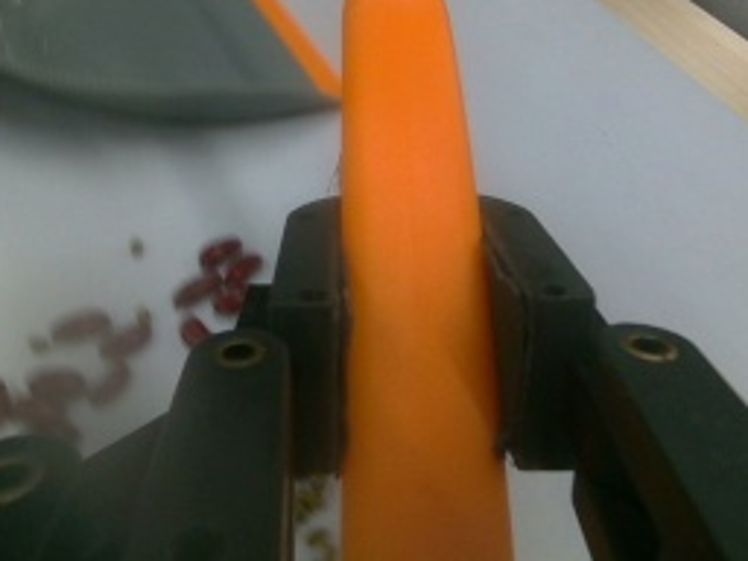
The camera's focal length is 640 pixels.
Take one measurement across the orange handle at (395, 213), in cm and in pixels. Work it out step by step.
Actual size ≈ 1.8 cm
Edges: (346, 214), (477, 212)
Apparent size = sqrt((477 - 346)^2 + (214 - 212)^2) = 131 px
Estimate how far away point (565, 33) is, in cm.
33.9
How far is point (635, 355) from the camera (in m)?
0.067
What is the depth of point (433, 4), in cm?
9.7
